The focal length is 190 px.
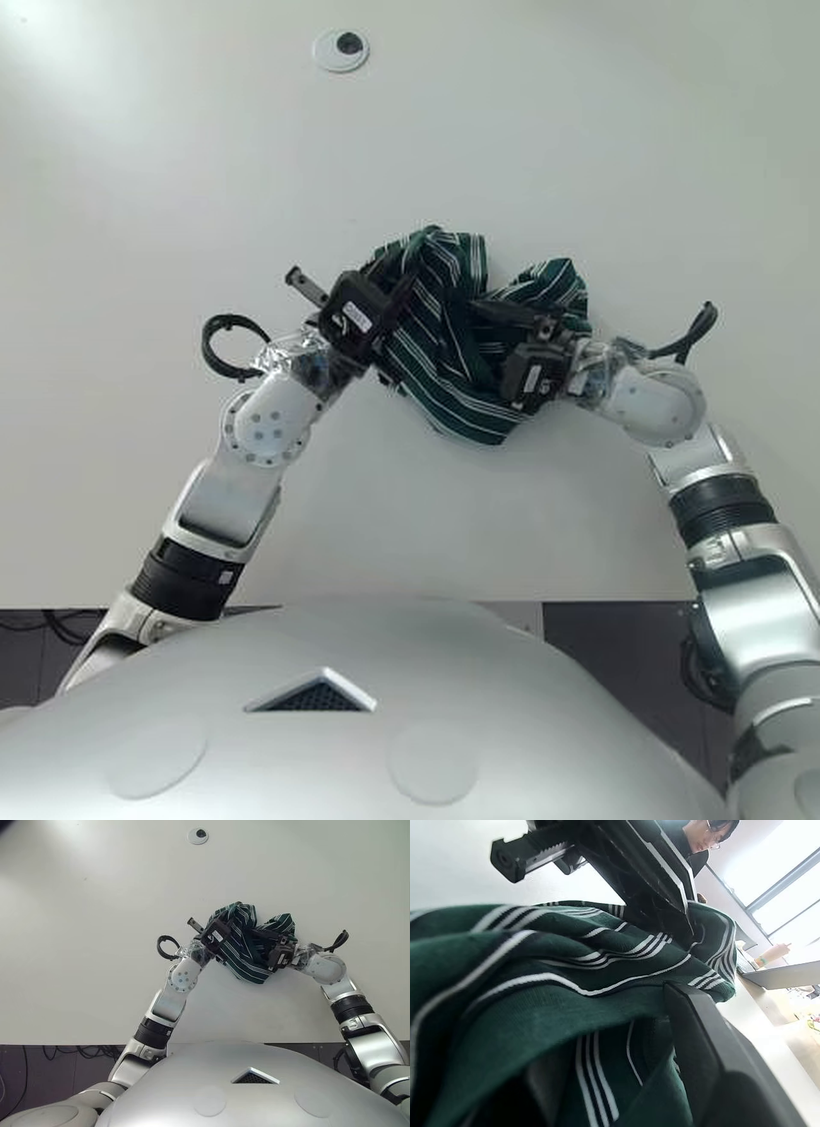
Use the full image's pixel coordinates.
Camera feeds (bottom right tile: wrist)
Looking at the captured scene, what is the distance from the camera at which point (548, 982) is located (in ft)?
0.223

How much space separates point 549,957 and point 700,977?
0.081 m

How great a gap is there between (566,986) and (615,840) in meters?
0.091

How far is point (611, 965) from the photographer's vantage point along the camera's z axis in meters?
0.094

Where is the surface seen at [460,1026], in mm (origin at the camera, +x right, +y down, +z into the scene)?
(-50, 14, 62)

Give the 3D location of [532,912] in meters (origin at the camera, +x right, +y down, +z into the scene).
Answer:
(-0.034, -0.028, 0.078)

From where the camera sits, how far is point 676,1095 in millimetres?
82

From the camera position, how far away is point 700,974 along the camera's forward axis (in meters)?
0.111

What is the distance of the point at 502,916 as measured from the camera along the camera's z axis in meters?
0.074

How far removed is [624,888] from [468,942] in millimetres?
96

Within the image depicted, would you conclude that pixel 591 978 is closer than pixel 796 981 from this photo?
Yes

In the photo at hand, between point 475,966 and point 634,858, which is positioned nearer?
point 475,966

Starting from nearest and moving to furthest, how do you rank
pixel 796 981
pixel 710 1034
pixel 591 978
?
pixel 710 1034 → pixel 591 978 → pixel 796 981

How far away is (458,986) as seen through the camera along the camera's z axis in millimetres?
61

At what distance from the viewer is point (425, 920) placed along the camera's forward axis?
0.069 metres

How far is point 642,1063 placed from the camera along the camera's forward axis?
0.302 feet

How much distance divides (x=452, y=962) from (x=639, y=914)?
4.11 inches
